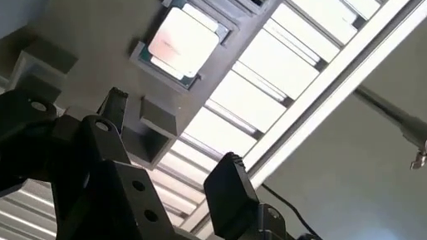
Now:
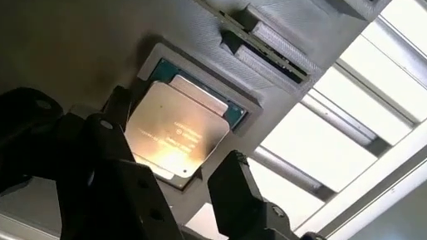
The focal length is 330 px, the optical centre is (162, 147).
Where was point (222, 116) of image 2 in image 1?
[214, 32]
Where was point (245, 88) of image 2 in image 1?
[229, 16]
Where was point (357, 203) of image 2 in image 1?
[309, 109]
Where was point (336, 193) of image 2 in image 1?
[293, 101]
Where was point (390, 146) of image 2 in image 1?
[327, 63]
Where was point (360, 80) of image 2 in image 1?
[303, 14]
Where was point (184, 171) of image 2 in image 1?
[190, 72]
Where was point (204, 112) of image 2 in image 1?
[203, 29]
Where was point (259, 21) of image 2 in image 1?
out of view
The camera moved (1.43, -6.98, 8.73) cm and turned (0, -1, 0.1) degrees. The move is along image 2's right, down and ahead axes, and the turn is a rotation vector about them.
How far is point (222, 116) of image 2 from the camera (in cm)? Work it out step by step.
Match in image 1: (214, 32)
Lens distortion: small
Corrected for the turn = (214, 32) rotated by (0, 1, -0.1) degrees = (220, 32)
Shift in y = 32 − 116 = -84 px
Pixels from centre = 32 − 147 = -115 px
Depth = (focal length × move down − pixels from centre × move ahead) ÷ shift = (330 × (-6.98) − (-115) × 8.73) ÷ (-84) = (-2303.4 − (-1003.95)) ÷ (-84) = -1299.45 ÷ (-84) = 15.5 cm
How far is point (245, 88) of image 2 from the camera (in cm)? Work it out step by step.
Match in image 1: (229, 16)
Lens distortion: small
Corrected for the turn = (229, 16) rotated by (0, 1, -0.1) degrees = (235, 15)
Shift in y = 15 − 88 = -73 px
Pixels from centre = 15 − 147 = -132 px
Depth = (focal length × move down − pixels from centre × move ahead) ÷ shift = (330 × (-6.98) − (-132) × 8.73) ÷ (-73) = (-2303.4 − (-1152.36)) ÷ (-73) = -1151.04 ÷ (-73) = 15.8 cm
